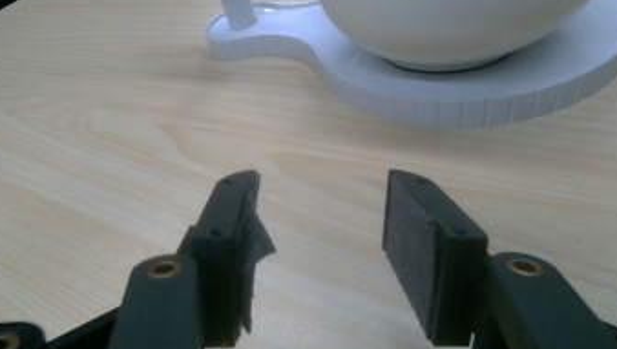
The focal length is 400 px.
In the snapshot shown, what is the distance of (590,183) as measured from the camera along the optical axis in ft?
0.507

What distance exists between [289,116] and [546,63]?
0.126 meters

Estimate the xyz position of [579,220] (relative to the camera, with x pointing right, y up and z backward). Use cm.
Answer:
(9.6, -1.6, -14.5)

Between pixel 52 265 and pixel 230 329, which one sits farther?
pixel 52 265

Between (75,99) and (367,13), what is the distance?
233 mm

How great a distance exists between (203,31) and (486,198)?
0.854 ft

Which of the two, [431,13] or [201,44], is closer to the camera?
[431,13]

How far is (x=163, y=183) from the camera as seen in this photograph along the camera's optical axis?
0.662ft

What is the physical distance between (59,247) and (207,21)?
229 millimetres

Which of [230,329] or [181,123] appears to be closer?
[230,329]

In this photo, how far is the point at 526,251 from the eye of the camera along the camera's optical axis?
0.460 feet

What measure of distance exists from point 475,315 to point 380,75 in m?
0.154

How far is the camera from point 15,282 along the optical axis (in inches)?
6.91

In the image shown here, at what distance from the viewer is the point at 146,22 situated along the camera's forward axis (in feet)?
1.193

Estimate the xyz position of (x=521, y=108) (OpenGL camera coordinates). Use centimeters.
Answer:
(9.4, 2.9, -18.0)

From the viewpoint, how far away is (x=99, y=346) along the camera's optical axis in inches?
2.51

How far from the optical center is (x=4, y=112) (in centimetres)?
29.6

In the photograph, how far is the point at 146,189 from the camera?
20.2 cm

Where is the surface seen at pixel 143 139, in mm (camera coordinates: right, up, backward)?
(-99, 21, -233)

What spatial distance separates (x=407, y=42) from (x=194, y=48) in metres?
0.194

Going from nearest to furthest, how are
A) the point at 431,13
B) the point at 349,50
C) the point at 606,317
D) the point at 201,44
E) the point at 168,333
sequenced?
the point at 168,333 → the point at 606,317 → the point at 431,13 → the point at 349,50 → the point at 201,44

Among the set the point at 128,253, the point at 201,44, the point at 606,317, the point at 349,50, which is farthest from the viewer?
the point at 201,44

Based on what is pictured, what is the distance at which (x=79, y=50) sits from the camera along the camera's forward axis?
351 millimetres
